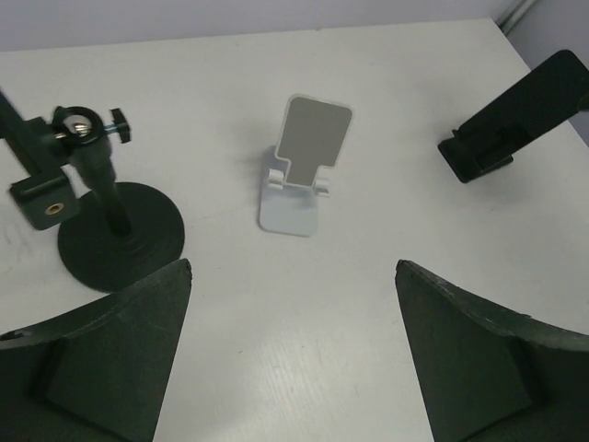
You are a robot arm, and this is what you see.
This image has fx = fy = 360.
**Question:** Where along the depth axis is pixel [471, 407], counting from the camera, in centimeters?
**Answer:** 8.5 centimeters

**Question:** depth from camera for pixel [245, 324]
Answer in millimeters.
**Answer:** 349 millimeters

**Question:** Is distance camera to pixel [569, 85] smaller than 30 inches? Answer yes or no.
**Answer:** yes

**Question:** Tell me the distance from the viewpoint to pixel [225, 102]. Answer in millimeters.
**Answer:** 444 millimeters

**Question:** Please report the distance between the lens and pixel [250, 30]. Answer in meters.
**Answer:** 0.499 meters

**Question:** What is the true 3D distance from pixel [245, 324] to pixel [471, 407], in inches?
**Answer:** 11.2 inches

